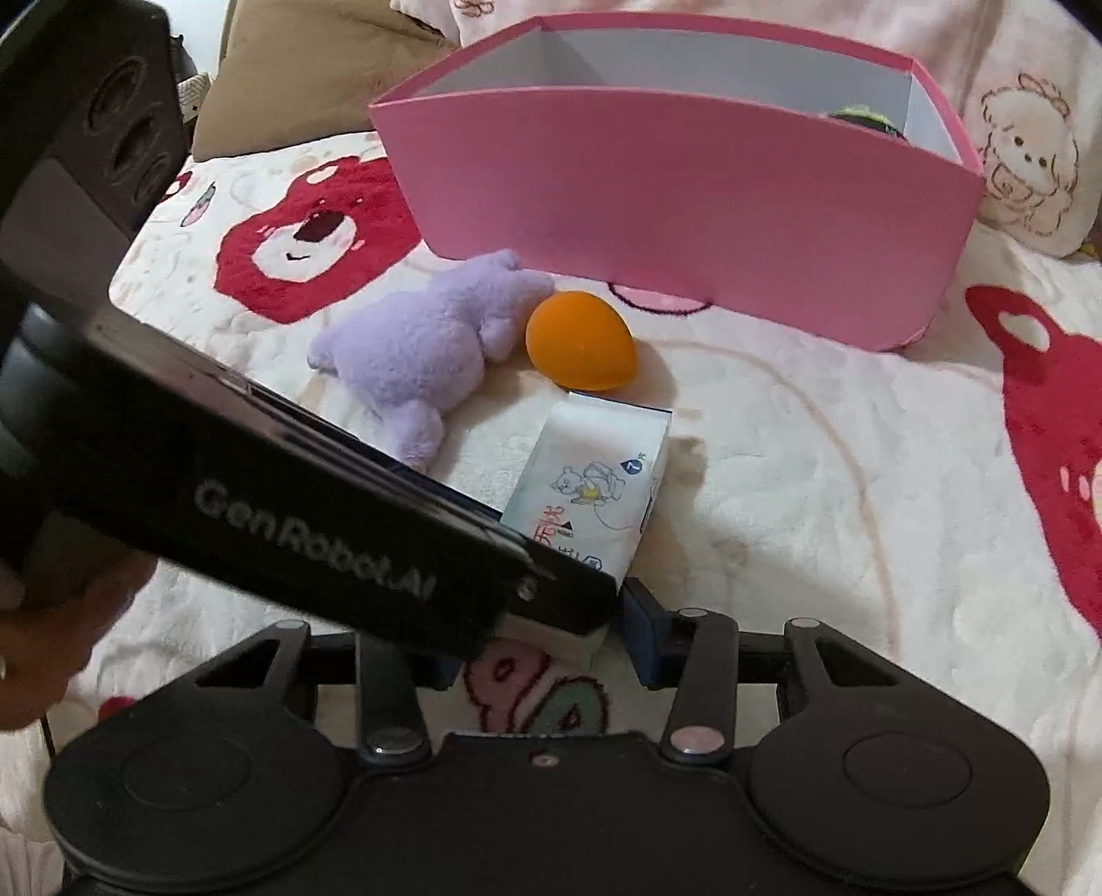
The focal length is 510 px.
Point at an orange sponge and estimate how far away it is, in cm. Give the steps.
Pixel: (579, 343)
Opposite edges: (526, 341), (633, 341)
Apparent size = 633 − 526 = 107 px
Actual size ≈ 4.3 cm
Distance = focal length × actual size / apparent size = 510 × 4.3 / 107 = 20.5 cm
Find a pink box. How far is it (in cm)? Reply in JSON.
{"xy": [671, 154], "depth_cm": 17.1}
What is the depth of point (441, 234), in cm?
27.2
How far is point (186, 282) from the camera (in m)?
0.347
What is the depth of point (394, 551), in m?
0.063
